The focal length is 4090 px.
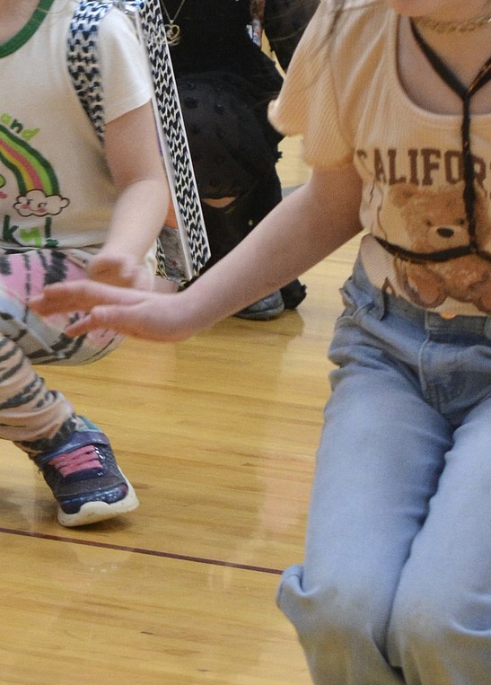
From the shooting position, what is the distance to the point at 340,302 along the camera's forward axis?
5.99 metres

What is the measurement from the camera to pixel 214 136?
18.9 ft

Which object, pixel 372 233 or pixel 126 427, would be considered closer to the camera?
pixel 372 233

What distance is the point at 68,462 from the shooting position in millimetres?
4103

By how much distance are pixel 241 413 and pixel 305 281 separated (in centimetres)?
136

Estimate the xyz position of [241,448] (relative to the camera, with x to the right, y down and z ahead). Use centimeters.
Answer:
(-1, 12, 464)

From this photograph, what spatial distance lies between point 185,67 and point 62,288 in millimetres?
3197

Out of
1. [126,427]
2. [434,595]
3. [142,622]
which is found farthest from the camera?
[126,427]

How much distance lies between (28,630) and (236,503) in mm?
782

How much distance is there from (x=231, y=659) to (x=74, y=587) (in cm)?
30

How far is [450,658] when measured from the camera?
2.57 m

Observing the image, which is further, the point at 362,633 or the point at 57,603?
the point at 57,603

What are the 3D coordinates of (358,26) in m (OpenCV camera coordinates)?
(0.08, -0.22, 2.90)

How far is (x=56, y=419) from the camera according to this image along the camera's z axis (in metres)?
4.12

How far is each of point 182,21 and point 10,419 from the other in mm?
1715

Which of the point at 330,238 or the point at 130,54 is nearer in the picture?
the point at 330,238

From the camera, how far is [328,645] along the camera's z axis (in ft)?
8.76

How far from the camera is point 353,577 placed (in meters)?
2.63

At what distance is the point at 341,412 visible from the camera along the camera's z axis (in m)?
2.86

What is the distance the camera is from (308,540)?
8.95 ft

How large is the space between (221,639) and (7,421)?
1.91ft

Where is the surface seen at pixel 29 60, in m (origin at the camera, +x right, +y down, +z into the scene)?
(-0.22, -0.28, 4.11)

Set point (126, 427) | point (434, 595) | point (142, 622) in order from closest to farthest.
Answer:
point (434, 595) < point (142, 622) < point (126, 427)
